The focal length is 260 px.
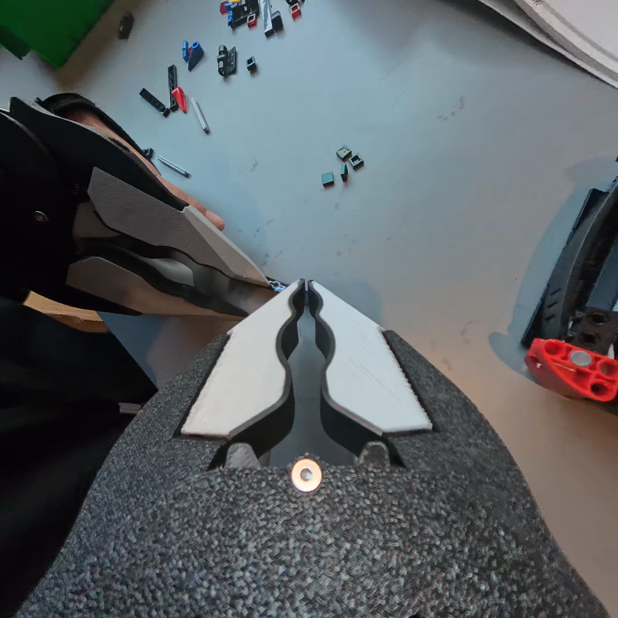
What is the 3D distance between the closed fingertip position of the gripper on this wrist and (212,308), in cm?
6.3

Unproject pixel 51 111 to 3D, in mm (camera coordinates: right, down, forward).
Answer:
(-133, -102, 134)

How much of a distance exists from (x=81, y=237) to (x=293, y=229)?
0.121 m

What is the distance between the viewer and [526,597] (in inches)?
1.49

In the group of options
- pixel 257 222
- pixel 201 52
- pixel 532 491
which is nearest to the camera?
pixel 532 491

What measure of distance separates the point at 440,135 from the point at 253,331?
0.171 m

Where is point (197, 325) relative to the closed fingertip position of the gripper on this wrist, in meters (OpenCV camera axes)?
(-0.085, 0.027, 0.046)

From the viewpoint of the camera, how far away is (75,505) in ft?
0.491

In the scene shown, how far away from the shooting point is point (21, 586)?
12.3 cm

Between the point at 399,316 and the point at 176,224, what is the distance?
135 mm

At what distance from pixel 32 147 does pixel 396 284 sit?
0.188 m

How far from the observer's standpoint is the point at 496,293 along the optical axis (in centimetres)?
14.2

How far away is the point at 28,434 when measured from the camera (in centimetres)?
15.2

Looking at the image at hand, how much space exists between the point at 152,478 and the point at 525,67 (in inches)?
10.27

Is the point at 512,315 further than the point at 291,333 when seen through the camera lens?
Yes

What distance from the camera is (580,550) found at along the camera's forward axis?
0.380 feet

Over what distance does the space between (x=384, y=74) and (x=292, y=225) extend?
0.123m

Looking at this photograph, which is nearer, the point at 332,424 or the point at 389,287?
the point at 332,424

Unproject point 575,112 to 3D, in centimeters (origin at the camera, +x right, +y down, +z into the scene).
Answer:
(14.6, -10.8, 14.2)

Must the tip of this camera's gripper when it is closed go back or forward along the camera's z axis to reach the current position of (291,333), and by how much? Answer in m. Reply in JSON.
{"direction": "back", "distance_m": 0.050}

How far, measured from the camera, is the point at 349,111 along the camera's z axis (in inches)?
7.33

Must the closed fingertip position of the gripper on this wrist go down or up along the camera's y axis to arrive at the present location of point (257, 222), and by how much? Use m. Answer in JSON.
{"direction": "up", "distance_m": 0.052}

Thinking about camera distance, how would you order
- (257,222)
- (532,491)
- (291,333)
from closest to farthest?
(291,333) → (532,491) → (257,222)

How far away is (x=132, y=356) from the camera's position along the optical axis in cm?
21.3

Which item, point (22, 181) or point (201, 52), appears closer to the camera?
point (22, 181)

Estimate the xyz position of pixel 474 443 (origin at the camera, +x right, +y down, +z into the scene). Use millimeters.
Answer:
(39, 32, 61)

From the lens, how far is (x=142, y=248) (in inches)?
6.31
